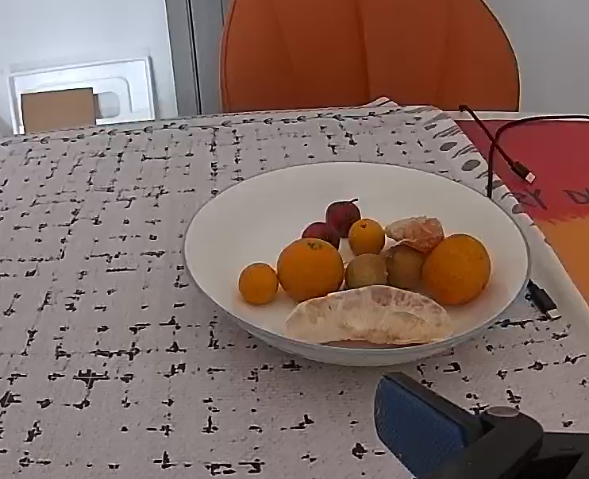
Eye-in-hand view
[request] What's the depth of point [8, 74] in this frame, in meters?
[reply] Around 1.704 meters.
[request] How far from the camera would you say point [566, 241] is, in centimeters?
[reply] Around 42.5 centimeters.
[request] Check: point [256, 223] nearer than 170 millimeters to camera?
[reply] No.
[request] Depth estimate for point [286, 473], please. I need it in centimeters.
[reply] Around 24.8 centimeters.
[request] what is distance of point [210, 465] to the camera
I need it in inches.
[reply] Around 9.8 inches.
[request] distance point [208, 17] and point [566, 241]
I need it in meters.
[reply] Around 1.520 meters.
